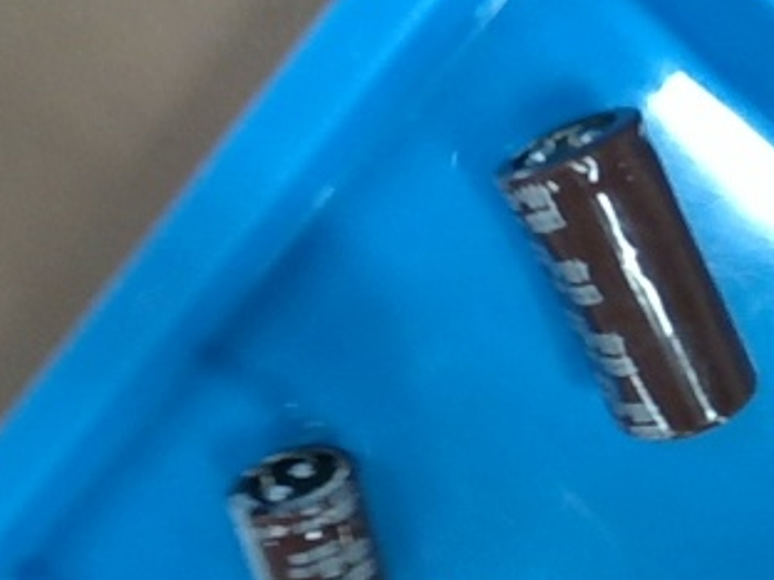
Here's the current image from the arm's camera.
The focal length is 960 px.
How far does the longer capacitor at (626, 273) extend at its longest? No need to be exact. 6cm, roughly.
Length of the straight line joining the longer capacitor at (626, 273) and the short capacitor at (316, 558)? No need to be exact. Somewhere around 9cm.
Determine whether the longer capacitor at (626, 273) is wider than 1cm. Yes
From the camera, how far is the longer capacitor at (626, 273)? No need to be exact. Around 18cm.
